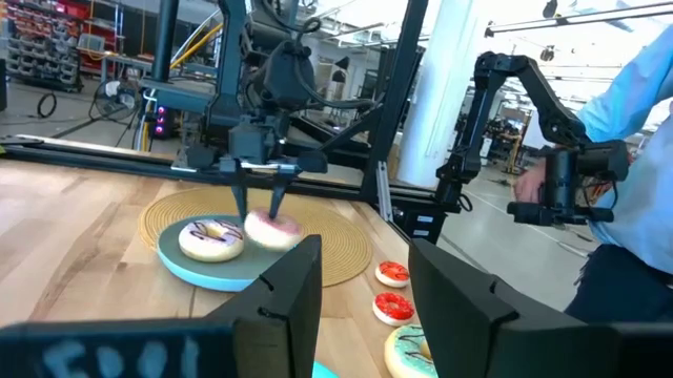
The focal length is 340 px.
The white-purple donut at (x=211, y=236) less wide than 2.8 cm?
no
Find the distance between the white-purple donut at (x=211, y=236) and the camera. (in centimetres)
The camera is 37.1 cm from the white-purple donut at (x=211, y=236).
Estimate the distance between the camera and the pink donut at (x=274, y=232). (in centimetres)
Its depth is about 40.4 cm.
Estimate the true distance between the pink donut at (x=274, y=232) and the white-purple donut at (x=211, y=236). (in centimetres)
It's about 7.1 cm.
